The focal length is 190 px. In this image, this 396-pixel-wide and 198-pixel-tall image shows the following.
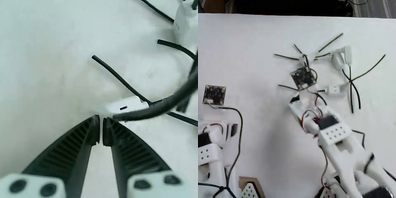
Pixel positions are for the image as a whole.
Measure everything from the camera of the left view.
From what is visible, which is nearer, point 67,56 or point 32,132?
point 32,132

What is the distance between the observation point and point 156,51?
207 millimetres

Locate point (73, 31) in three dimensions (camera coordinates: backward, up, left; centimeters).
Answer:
(-21.6, 7.8, 2.9)

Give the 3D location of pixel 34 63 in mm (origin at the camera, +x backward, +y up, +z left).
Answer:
(-205, 38, 68)

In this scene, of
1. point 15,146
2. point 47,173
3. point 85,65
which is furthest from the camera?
point 85,65

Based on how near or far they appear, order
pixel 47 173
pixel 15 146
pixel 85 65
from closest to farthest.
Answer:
pixel 47 173 < pixel 15 146 < pixel 85 65

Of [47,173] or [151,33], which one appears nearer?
[47,173]

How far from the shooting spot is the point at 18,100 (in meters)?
0.195

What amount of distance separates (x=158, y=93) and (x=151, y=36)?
0.070 m

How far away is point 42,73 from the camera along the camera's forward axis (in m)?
0.202

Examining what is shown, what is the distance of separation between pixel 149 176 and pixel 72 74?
5.76 inches

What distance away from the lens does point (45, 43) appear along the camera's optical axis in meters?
0.212

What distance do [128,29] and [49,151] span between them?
170mm

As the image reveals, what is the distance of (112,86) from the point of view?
0.197 meters

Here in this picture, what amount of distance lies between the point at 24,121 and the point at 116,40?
130 mm

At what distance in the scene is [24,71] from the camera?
20.3cm

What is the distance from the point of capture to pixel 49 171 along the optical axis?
0.086 metres

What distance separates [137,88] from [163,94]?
0.089 feet

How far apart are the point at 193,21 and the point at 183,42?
0.102 ft

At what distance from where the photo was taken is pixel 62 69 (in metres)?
0.203

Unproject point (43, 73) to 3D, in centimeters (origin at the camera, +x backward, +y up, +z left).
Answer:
(-20.2, 2.7, 5.8)

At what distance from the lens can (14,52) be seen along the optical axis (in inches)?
8.24
